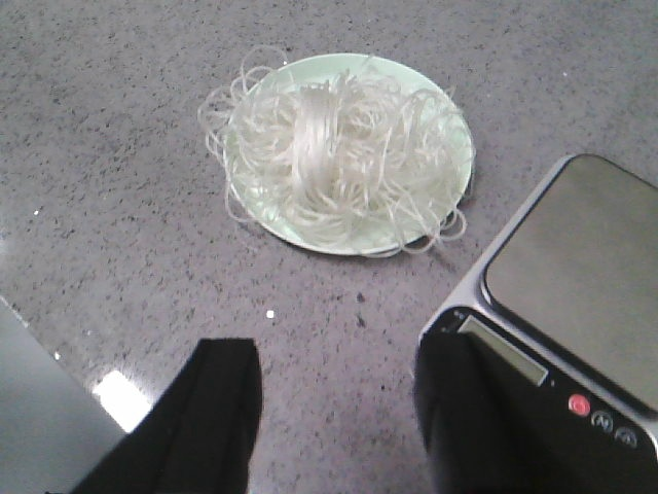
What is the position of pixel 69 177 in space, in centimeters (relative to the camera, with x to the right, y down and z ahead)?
(-19.3, -4.3, 38.4)

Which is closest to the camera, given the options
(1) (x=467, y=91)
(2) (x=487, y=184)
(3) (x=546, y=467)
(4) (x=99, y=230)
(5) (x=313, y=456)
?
(3) (x=546, y=467)

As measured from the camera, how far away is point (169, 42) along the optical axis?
17.69 inches

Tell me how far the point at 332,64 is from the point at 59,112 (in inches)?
8.84

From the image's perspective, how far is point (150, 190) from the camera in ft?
1.246

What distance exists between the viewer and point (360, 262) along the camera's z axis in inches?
14.04

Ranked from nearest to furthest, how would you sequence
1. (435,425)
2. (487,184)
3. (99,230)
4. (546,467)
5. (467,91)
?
(546,467) < (435,425) < (99,230) < (487,184) < (467,91)

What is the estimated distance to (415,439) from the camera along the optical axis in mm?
304

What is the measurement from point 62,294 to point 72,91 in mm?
181

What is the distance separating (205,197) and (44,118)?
0.152 metres

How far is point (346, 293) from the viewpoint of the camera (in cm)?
34.5

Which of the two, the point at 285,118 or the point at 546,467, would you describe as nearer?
the point at 546,467

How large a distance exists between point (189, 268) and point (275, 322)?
72mm

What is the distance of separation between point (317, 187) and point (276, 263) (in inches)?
2.71

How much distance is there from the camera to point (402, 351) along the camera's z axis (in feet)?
1.076

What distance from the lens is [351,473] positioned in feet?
0.968

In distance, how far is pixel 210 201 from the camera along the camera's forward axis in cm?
37.7

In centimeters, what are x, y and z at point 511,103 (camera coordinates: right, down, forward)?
(15.5, -11.0, 42.5)

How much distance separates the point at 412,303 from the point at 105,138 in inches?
10.57

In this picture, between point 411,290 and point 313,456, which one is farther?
point 411,290

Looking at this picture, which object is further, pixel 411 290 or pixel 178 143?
pixel 178 143

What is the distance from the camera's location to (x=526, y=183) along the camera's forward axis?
38.8cm

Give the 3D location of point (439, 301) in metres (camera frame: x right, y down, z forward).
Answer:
(0.077, 0.045, 0.344)
